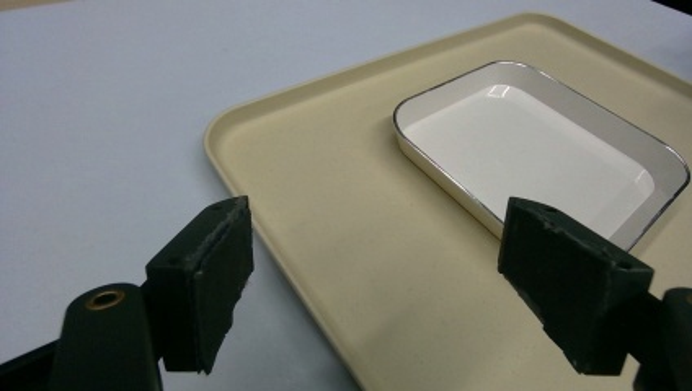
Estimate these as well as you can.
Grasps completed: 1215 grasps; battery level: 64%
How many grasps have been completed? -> 1215 grasps
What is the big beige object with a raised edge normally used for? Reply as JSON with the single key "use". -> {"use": "carrying or holding items"}
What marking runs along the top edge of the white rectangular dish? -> A thin dark line
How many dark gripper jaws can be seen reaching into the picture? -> Two
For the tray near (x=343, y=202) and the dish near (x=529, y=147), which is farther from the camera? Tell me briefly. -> Farther: the dish
